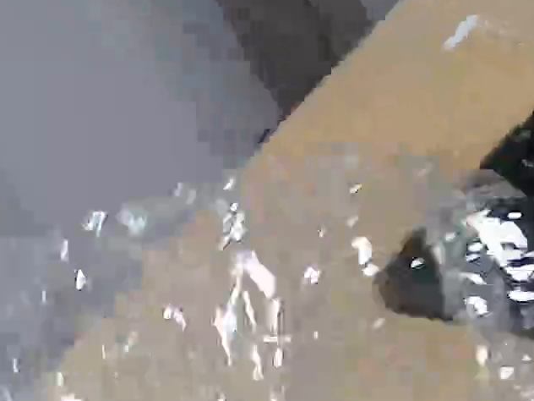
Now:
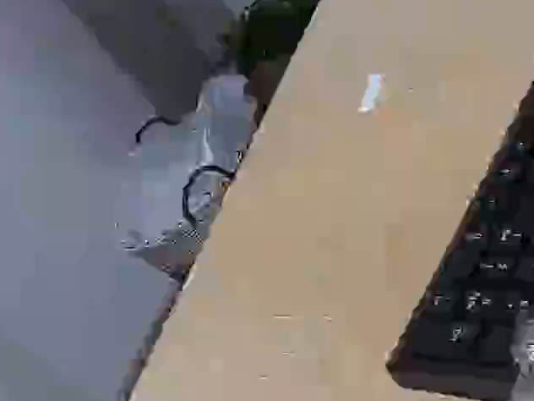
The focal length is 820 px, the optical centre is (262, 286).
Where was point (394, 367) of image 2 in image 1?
[390, 282]
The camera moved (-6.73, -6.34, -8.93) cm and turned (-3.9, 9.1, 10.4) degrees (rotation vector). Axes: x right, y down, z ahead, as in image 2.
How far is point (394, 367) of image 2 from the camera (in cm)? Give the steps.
Match in image 1: (390, 282)
Lens distortion: small
With the camera's turn undone = (390, 282) rotated by (3.9, -9.1, -10.4) degrees = (252, 216)
Disparity in y = 216 - 367 = -151 px
Pixels from centre = 216 - 286 = -70 px
Depth = (focal length * move down - pixels from centre * move ahead) / disparity = (820 * (-6.34) - (-70) * (-8.93)) / (-151) = (-5198.8 - 625.1) / (-151) = -5823.9 / (-151) = 38.6 cm
